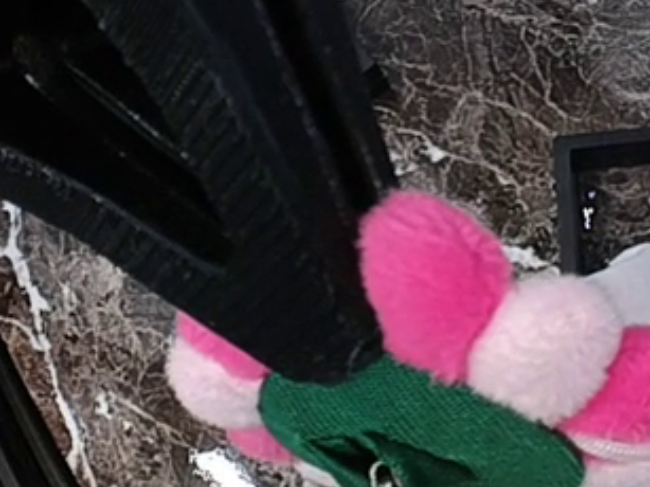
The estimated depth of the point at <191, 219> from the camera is 0.078 metres.
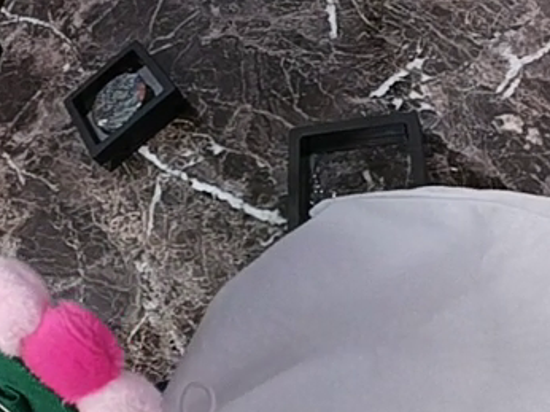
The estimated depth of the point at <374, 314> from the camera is 0.216 metres.
